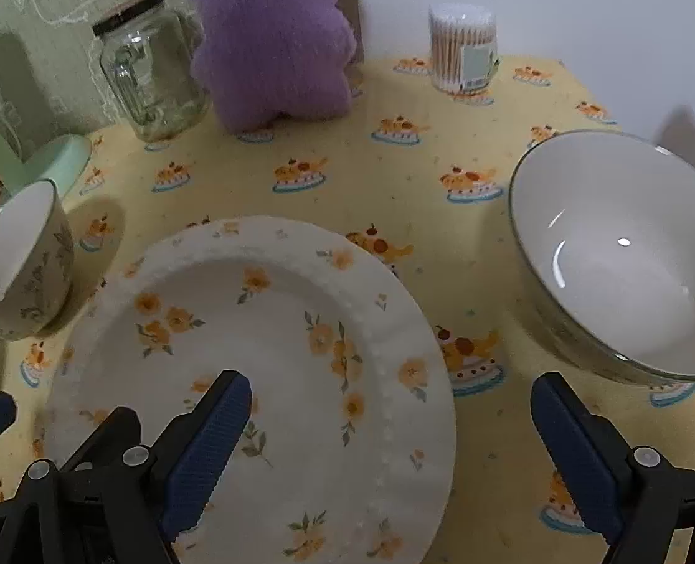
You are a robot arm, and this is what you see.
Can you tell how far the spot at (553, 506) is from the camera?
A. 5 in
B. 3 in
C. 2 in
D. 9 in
A. 5 in
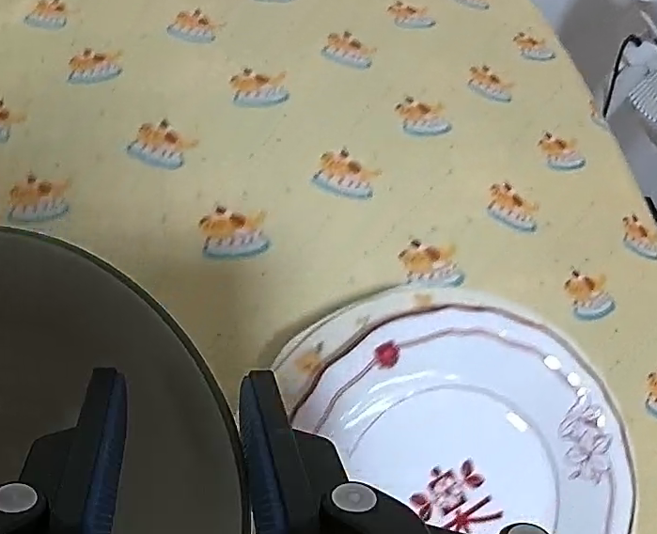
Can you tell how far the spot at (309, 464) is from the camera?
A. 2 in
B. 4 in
B. 4 in
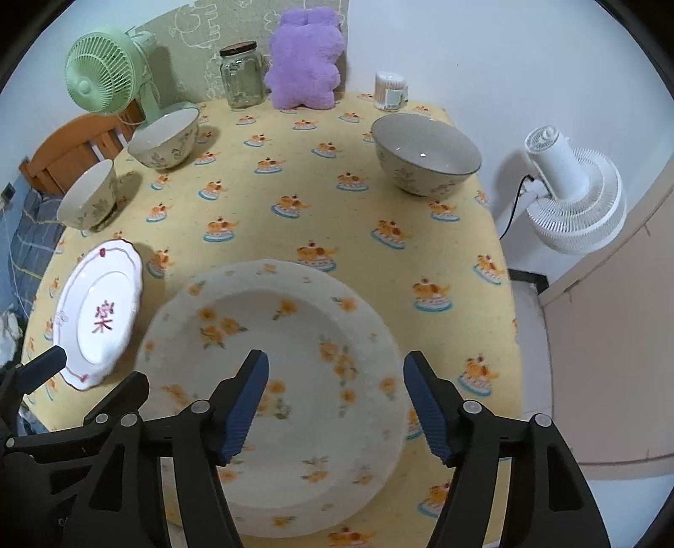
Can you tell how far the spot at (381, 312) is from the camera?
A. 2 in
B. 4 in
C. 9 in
C. 9 in
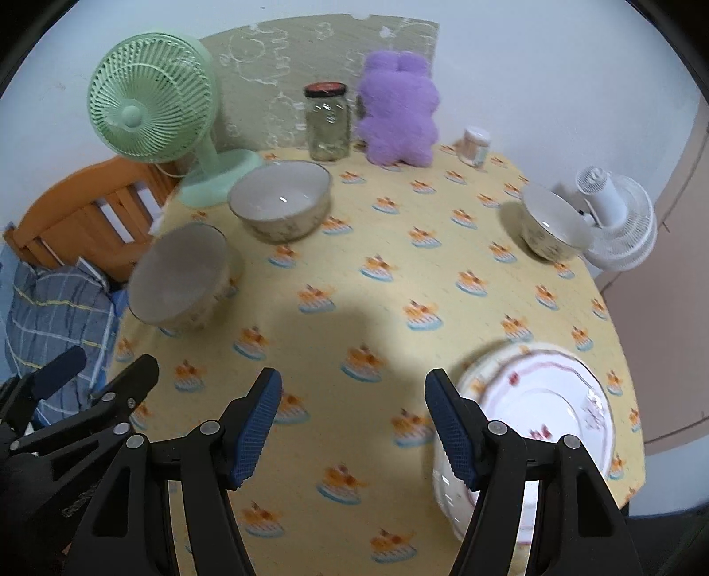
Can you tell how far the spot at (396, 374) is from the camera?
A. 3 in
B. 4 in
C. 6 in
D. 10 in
D. 10 in
